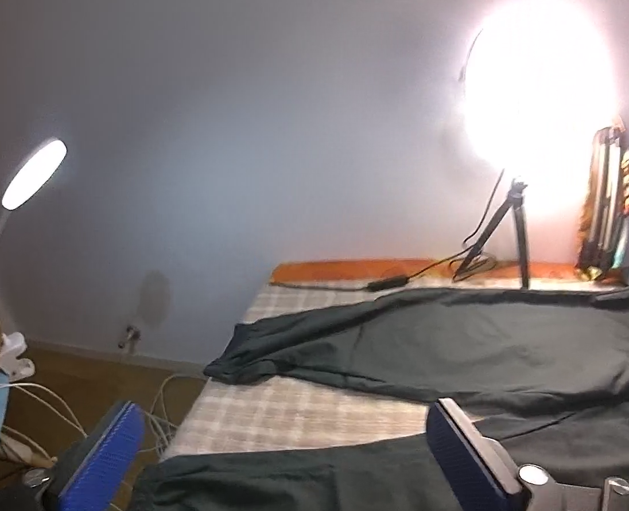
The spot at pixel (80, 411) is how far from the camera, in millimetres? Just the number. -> 820
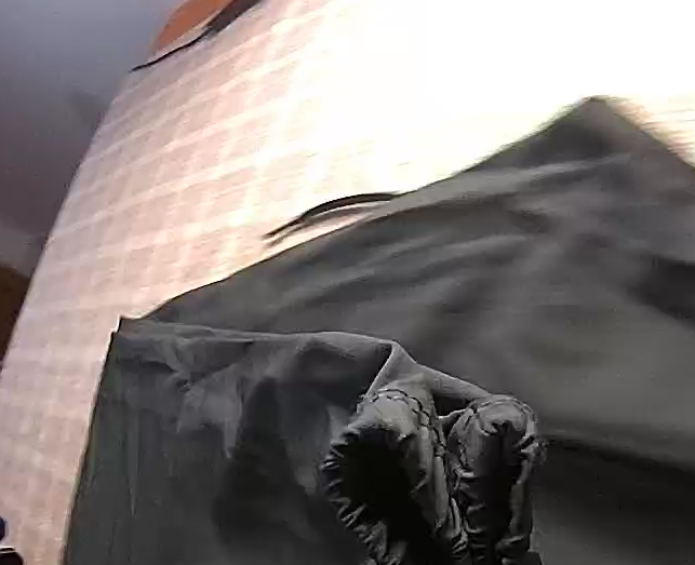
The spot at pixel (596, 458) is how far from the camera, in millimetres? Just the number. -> 156
